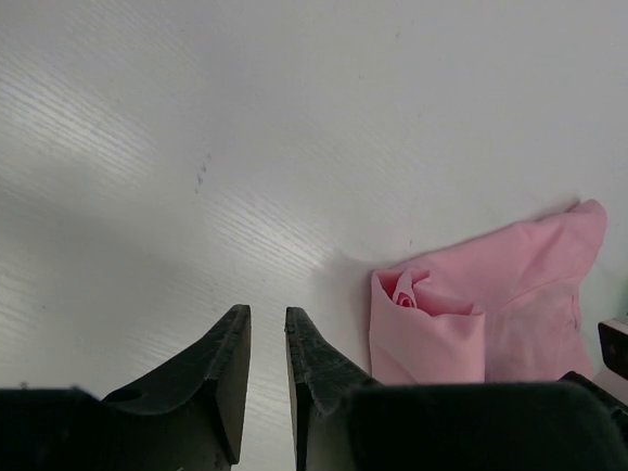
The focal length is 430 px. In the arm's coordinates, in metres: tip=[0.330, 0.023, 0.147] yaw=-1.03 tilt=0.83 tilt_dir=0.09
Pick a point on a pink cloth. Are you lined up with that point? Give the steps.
Pink cloth: pixel (511, 312)
Spot straight below the gripper: (182, 260)
Gap right in the picture ≈ 0.309 m
Gap up in the picture ≈ -0.070 m
Picture right, in the arm's axes = (cos(yaw), sin(yaw)) = (cos(-1.03), sin(-1.03)) = (0.515, -0.857)
Picture up, in the arm's axes = (-sin(yaw), cos(yaw)) = (0.857, 0.515)
Move = gap right * picture right + gap up * picture up = 0.309 * (0.515, -0.857) + (-0.070) * (0.857, 0.515) = (0.099, -0.301) m
Goal = tip + move = (0.330, 0.023) + (0.099, -0.301) = (0.429, -0.278) m
Length of the move = sqrt(0.099^2 + (-0.301)^2) = 0.317 m
Lined up (within 0.02 m)? 0.317 >= 0.02, so no
